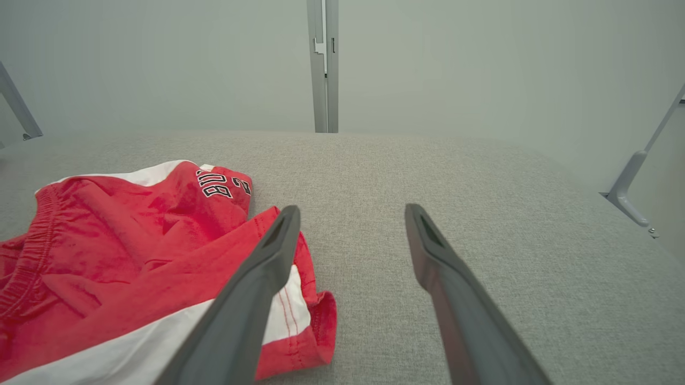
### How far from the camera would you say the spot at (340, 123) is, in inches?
32 in

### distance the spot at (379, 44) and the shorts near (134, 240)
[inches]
27 in

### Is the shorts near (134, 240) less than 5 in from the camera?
no

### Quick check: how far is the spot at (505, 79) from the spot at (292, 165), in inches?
27 in

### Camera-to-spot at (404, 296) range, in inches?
8 in

